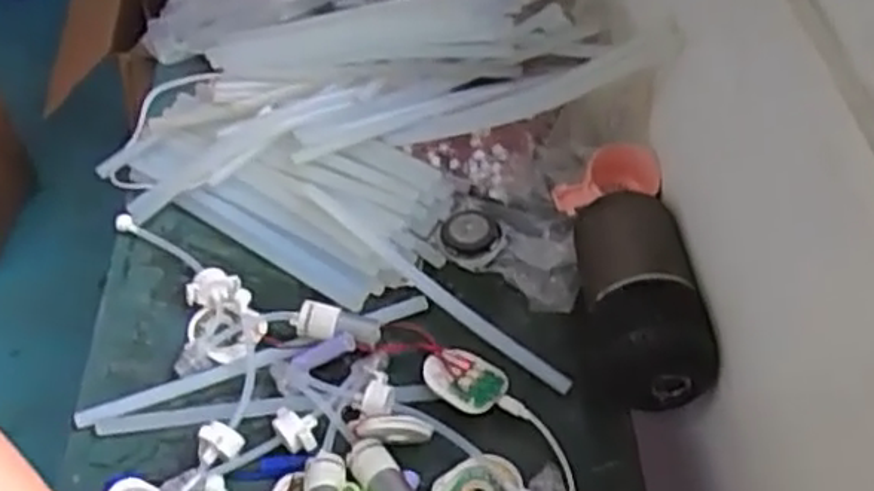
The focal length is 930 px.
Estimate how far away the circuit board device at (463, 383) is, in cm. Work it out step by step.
Edges: (425, 358), (498, 401)
Actual span ~ 6.0 cm
Apparent span = sqrt((498 - 425)**2 + (401 - 358)**2) = 85 px
Distance from the camera = focal length * actual span / apparent span = 930 * 6.0 / 85 = 65.6 cm
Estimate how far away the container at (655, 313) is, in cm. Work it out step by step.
Edges: (609, 193), (670, 407)
Actual span ~ 16.2 cm
Apparent span = sqrt((670 - 609)**2 + (407 - 193)**2) = 223 px
Distance from the camera = focal length * actual span / apparent span = 930 * 16.2 / 223 = 67.6 cm
